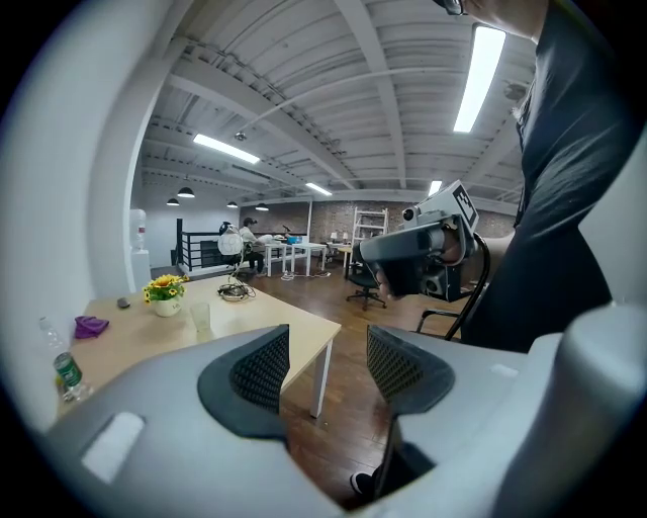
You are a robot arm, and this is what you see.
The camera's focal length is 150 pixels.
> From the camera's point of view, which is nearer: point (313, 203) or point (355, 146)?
point (355, 146)
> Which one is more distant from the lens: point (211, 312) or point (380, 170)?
point (380, 170)
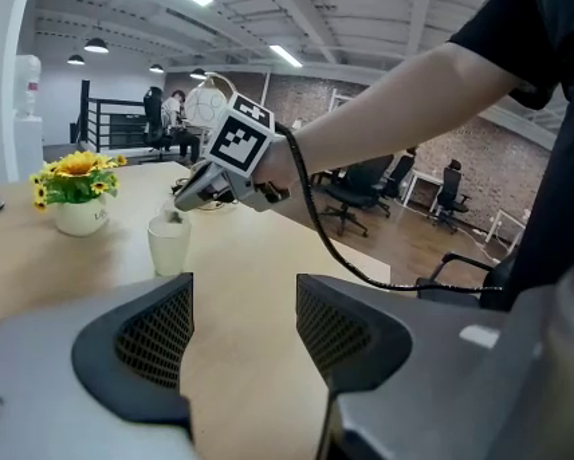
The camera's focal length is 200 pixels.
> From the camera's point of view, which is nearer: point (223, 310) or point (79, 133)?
point (223, 310)
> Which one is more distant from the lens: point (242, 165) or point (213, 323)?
point (213, 323)
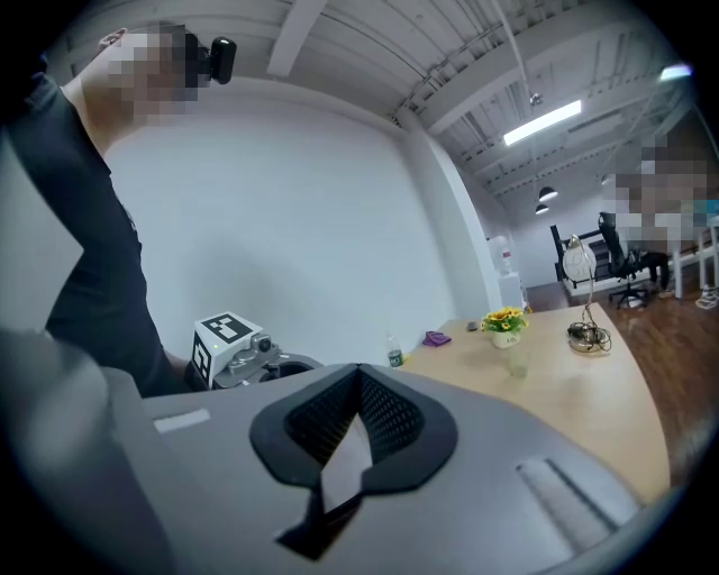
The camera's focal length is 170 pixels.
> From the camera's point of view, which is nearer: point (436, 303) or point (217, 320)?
point (217, 320)
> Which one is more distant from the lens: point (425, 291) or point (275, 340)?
point (425, 291)
